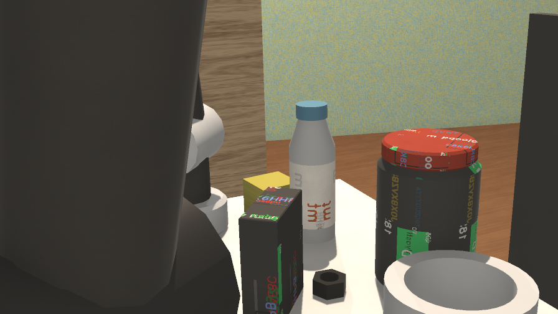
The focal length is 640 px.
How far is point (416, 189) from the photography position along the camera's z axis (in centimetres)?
48.5

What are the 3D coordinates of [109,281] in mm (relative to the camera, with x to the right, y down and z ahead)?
(-65, 48, 245)

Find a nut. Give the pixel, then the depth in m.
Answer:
[329, 284], 0.519 m

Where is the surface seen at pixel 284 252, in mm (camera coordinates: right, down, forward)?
(4, 71, 478)

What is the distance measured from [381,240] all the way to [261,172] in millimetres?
563

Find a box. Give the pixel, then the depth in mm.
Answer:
(271, 252), 461 mm

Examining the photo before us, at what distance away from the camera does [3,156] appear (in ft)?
0.755

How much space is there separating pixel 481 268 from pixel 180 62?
0.330 meters

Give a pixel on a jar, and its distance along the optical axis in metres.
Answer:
(426, 194), 0.484 metres

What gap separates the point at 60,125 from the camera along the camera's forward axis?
21.5 cm

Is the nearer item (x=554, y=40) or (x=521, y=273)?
(x=521, y=273)

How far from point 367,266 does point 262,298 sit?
137 millimetres

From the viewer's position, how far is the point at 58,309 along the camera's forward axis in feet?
0.773

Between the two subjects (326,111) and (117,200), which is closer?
(117,200)

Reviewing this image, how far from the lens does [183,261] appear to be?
0.942 ft

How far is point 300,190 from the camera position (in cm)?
51.4

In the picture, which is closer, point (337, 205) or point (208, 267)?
point (208, 267)

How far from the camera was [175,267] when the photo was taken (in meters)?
0.282

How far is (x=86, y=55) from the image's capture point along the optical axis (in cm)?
20.6

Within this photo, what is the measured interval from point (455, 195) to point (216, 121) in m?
0.263

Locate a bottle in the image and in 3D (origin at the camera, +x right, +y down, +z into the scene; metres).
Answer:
(314,171), at (0.033, 0.013, 0.604)
